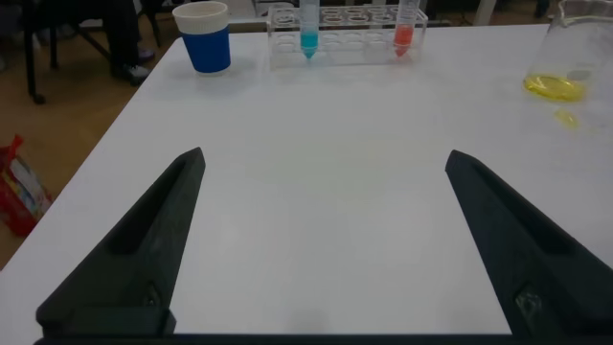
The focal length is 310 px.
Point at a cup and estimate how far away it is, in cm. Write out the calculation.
Location: (201, 17)
Edge pixels: (182, 39), (228, 37)
Size in the image = sqrt((228 - 182)^2 + (39 - 37)^2) = 46 px
Actual size: about 6.5 cm
Depth = focal length * actual size / size in the image = 310 * 6.5 / 46 = 43.8 cm
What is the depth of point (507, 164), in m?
0.32
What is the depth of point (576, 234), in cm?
26.1
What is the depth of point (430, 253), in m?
0.25
